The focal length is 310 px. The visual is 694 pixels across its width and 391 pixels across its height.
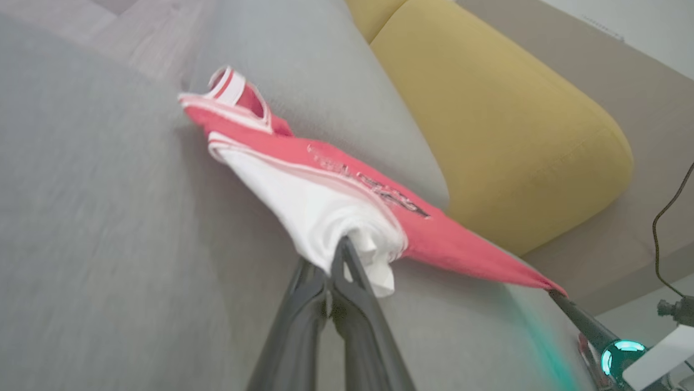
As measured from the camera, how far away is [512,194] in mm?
701

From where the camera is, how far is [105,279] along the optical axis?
131 millimetres

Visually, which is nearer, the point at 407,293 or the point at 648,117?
the point at 407,293

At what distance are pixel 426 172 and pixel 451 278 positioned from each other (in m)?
0.365

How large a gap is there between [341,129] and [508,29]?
1.109m

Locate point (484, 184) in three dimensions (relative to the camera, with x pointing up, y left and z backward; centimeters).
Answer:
(2.5, -32.0, -72.8)

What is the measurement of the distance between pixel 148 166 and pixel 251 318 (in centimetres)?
11.7

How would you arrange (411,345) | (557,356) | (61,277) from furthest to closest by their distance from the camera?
(557,356) → (411,345) → (61,277)

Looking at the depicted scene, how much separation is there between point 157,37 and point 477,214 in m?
1.029

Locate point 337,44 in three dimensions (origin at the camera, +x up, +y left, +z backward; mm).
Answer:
(384, 23, -762)

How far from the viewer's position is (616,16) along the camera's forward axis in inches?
47.30

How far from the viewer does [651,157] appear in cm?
75.0

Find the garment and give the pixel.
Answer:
[327,185]

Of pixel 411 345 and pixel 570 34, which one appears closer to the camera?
pixel 411 345

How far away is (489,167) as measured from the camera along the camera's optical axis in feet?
2.406

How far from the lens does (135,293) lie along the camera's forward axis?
0.446 feet

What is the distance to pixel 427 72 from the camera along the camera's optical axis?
1024 mm

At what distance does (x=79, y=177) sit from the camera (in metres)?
0.153
